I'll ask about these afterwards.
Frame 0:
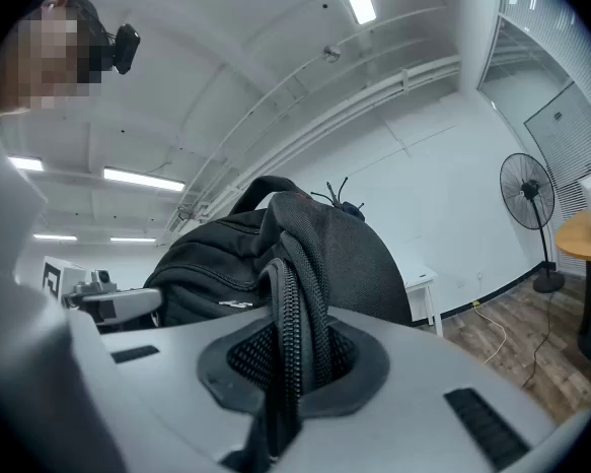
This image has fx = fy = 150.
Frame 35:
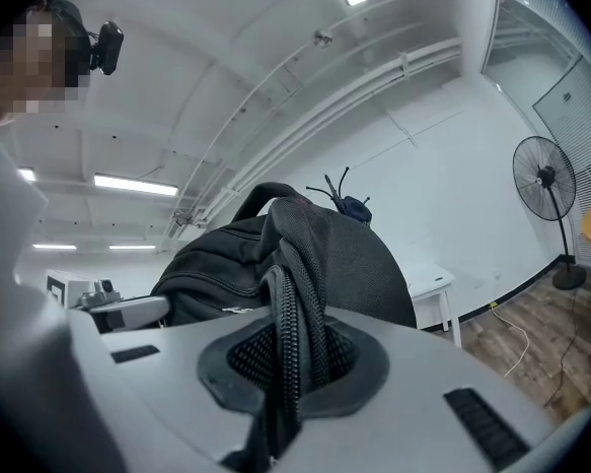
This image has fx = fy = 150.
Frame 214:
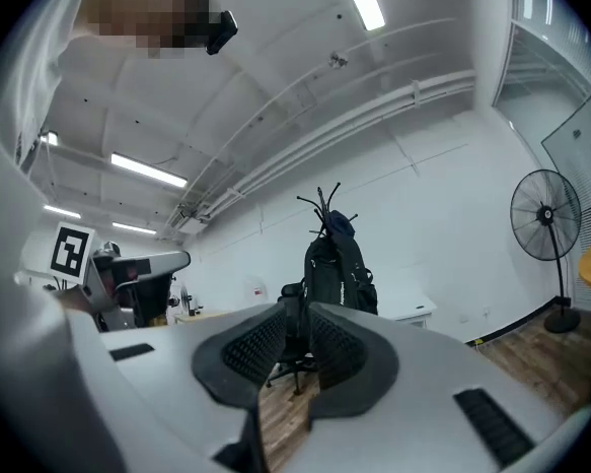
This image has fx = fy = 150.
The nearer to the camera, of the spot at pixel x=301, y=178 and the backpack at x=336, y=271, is the backpack at x=336, y=271.
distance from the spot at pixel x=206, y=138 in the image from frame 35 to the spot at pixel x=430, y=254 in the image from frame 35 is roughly 3.5m
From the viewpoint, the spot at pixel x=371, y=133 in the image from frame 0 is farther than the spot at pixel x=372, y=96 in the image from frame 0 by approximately 0.4m.
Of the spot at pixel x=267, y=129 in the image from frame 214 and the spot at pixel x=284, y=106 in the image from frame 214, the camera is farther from the spot at pixel x=267, y=129 in the image from frame 214.
